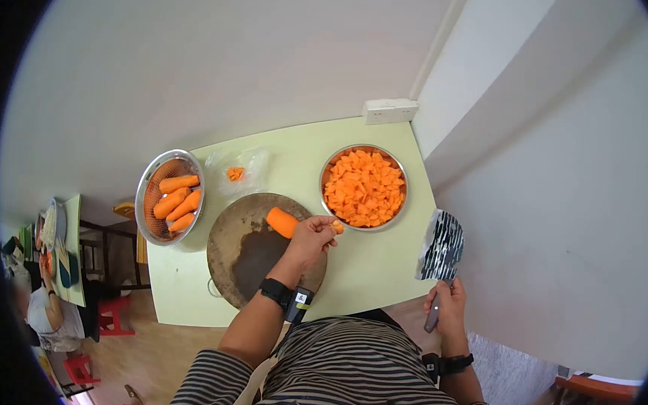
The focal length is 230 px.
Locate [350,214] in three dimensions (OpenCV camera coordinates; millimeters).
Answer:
(67, 30, 585)

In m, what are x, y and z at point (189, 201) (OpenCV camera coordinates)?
(-0.400, 0.002, 0.603)

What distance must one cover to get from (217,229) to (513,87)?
79.0cm

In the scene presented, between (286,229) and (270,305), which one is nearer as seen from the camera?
(270,305)

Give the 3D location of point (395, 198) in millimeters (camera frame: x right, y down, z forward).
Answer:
(193, -11, 609)

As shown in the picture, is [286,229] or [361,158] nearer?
[286,229]

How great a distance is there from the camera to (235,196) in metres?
0.626

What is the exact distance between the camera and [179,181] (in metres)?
0.627

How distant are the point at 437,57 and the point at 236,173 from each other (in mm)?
628

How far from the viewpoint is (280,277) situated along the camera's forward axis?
1.292ft

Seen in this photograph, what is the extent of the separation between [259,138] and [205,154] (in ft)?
0.594

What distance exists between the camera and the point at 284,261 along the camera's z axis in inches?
15.97

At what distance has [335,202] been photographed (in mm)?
606

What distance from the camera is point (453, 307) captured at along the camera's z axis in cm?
35.6

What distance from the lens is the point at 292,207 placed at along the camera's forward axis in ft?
1.974

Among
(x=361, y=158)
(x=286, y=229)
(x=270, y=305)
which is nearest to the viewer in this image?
(x=270, y=305)

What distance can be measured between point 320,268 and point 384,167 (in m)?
0.325

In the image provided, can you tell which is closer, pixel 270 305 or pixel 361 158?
pixel 270 305

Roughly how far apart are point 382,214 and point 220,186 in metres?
0.453

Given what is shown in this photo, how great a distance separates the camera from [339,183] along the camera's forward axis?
1.988 feet

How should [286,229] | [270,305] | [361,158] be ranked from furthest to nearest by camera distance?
1. [361,158]
2. [286,229]
3. [270,305]

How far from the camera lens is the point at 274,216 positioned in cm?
57.7

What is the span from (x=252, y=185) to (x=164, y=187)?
31.3cm
